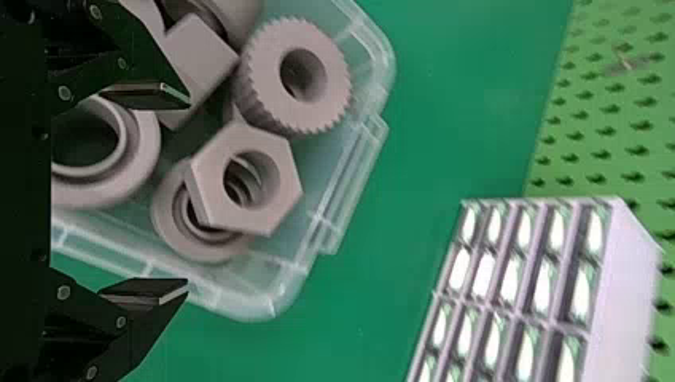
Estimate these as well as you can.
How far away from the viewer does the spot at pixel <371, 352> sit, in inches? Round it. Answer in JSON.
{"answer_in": 19}
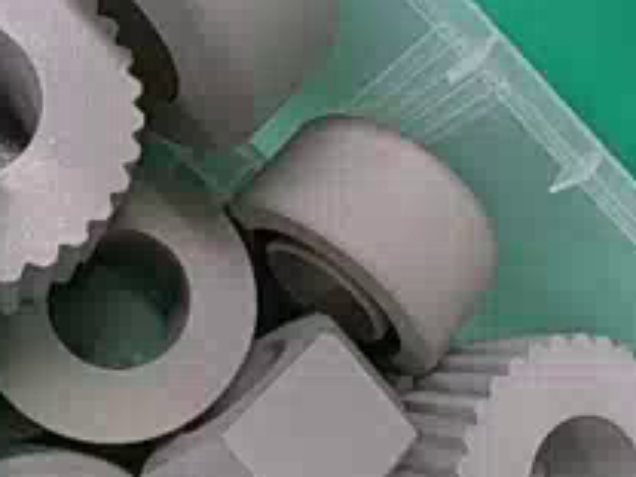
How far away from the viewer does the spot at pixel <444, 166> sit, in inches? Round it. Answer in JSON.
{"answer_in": 9}
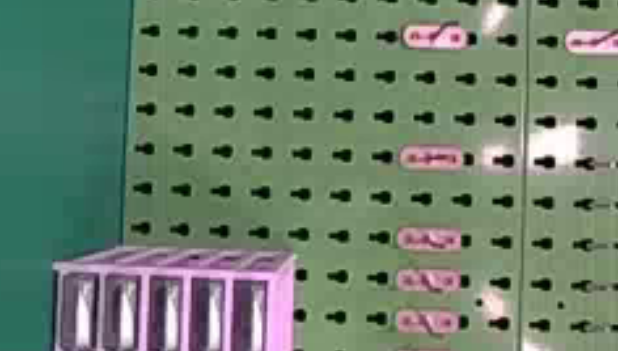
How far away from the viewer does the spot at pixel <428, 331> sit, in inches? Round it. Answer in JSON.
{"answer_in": 27}
